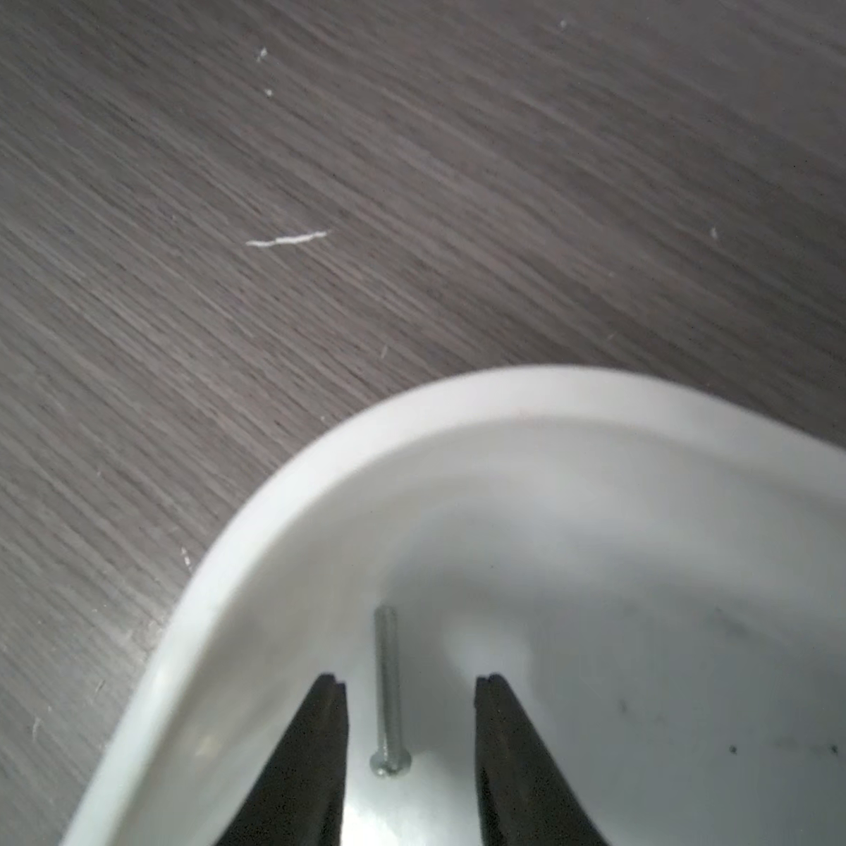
* **sideways move to the small silver screw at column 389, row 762 (cm; positive means right):** -0.9
* **range to the small silver screw (cm):** 10.8
